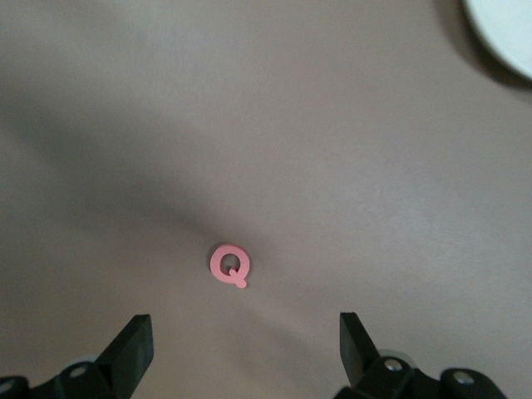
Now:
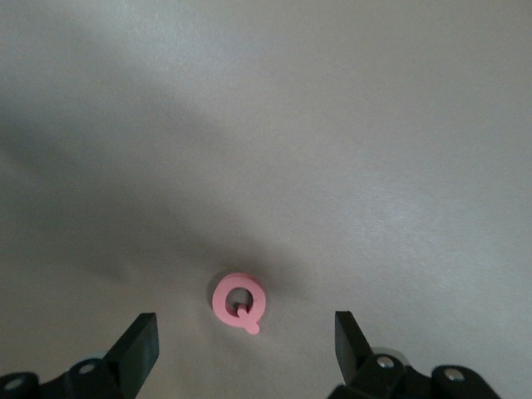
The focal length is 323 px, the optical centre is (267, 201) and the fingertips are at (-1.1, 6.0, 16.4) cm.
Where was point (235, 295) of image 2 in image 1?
[227, 260]
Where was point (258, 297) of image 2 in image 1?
[244, 260]
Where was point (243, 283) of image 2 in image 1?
[232, 251]
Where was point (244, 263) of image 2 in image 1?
[233, 236]
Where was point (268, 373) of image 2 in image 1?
[254, 317]
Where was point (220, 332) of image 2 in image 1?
[215, 287]
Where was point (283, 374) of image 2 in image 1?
[267, 318]
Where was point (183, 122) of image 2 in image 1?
[179, 135]
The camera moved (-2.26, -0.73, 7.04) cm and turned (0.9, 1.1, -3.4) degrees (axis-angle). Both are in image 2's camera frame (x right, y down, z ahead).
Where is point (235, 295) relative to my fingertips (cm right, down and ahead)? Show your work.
In image 1: (227, 260)
Lens distortion: small
With the camera's turn undone = (227, 260) rotated by (-0.9, -1.1, 3.4) degrees = (217, 263)
Disparity in y = 263 - 295 = -32 px
Pixels from centre = 263 - 201 = 62 px
Depth = (focal length × move down - pixels from centre × move ahead) / disparity = (323 × (-0.73) - 62 × 7.04) / (-32) = (-235.79 - 436.48) / (-32) = -672.27 / (-32) = 21.0 cm
Right of the camera = (x - centre x) × depth / focal length = (235 - 267) × 21.0 / 323 = -2.1 cm
Down from the camera = (y - centre y) × depth / focal length = (295 - 201) × 21.0 / 323 = 6.1 cm
Offset = (right, down, depth) - fingertips = (-2.1, 6.1, 21.0) - (-1.1, 6.0, 16.4) = (-1.0, 0.1, 4.6) cm
Between the fingers? no
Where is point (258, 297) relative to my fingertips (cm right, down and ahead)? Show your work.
In image 1: (244, 260)
Lens distortion: small
With the camera's turn undone = (244, 260) rotated by (-0.9, -1.1, 3.4) degrees = (234, 264)
Disparity in y = 264 - 297 = -33 px
Pixels from centre = 264 - 201 = 63 px
Depth = (focal length × move down - pixels from centre × move ahead) / disparity = (323 × (-0.73) - 63 × 7.04) / (-33) = (-235.79 - 443.52) / (-33) = -679.31 / (-33) = 20.6 cm
Right of the camera = (x - centre x) × depth / focal length = (258 - 267) × 20.6 / 323 = -0.6 cm
Down from the camera = (y - centre y) × depth / focal length = (297 - 201) × 20.6 / 323 = 6.1 cm
Offset = (right, down, depth) - fingertips = (-0.6, 6.1, 20.6) - (-1.1, 6.0, 16.4) = (0.5, 0.1, 4.2) cm
Between the fingers? no
